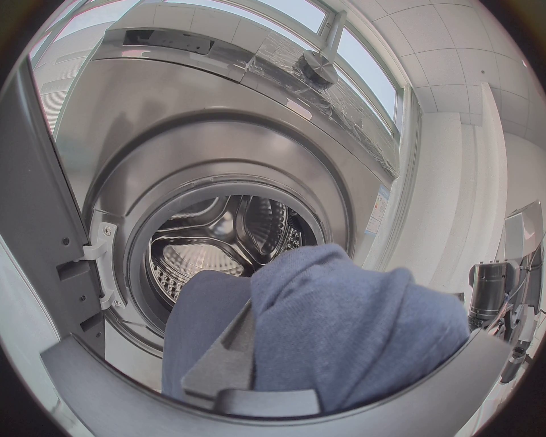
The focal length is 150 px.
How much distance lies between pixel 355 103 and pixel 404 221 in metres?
2.297

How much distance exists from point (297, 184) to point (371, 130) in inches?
7.19

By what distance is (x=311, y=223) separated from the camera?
215 mm

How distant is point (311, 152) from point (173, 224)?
1.389 feet

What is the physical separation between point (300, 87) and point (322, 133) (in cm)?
6.5

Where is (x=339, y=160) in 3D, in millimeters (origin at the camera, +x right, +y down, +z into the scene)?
(99, -85, 201)

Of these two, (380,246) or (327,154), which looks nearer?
(327,154)

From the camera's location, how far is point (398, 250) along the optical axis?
169.0 cm

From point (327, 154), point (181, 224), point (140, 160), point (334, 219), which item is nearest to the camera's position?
point (140, 160)

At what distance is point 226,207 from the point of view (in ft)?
1.445

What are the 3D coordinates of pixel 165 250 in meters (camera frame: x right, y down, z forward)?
(-0.349, 0.106, 0.411)

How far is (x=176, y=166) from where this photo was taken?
0.133 meters

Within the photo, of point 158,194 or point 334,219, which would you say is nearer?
point 158,194

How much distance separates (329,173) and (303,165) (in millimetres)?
47

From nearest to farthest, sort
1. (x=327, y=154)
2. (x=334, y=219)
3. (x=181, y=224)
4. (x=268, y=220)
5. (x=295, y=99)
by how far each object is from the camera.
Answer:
(x=295, y=99), (x=327, y=154), (x=334, y=219), (x=181, y=224), (x=268, y=220)

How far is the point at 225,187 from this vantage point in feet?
0.504

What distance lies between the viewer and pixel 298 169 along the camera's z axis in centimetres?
19.1

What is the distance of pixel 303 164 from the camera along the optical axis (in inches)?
7.51

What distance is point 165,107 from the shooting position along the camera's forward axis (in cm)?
10.2

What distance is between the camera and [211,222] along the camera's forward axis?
1.428 ft

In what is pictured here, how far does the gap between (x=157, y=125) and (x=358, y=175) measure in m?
0.286

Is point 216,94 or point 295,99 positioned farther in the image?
point 295,99

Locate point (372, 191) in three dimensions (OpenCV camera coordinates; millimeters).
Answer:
(199, -53, 257)
